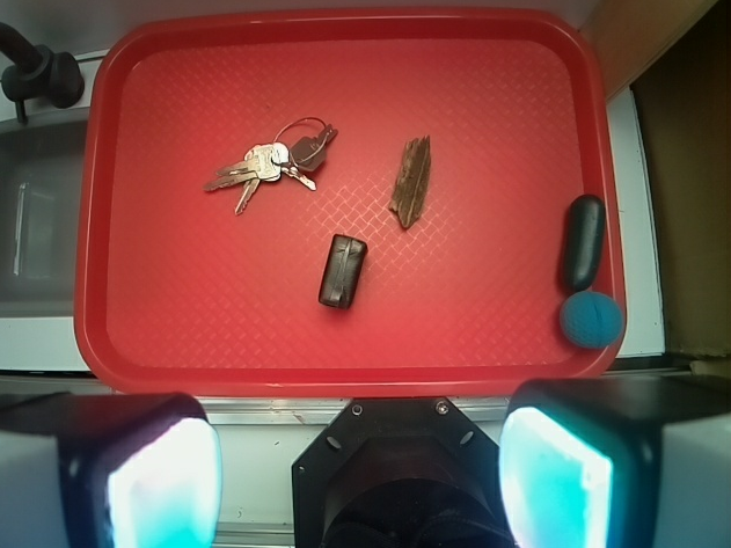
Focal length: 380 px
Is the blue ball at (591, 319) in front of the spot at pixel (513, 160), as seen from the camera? Yes
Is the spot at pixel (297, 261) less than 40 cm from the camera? Yes
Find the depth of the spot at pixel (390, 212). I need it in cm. Roughly 30.8 cm
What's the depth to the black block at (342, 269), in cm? Roughly 27.1 cm
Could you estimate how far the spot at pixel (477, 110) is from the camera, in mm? Roughly 317 mm
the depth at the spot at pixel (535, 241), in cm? Roughly 30.5 cm
